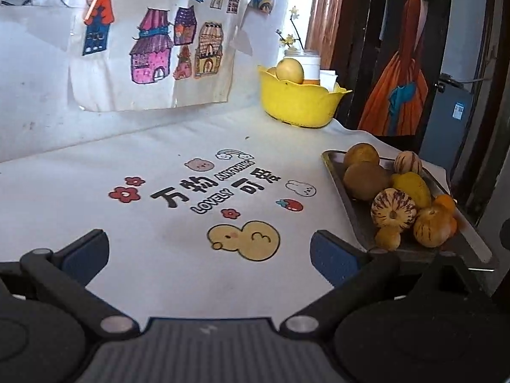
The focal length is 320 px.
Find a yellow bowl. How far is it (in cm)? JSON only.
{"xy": [292, 103], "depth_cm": 61.9}
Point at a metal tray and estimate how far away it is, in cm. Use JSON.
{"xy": [465, 244], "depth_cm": 28.2}
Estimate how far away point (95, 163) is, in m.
0.352
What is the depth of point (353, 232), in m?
0.306
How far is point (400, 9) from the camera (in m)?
0.914
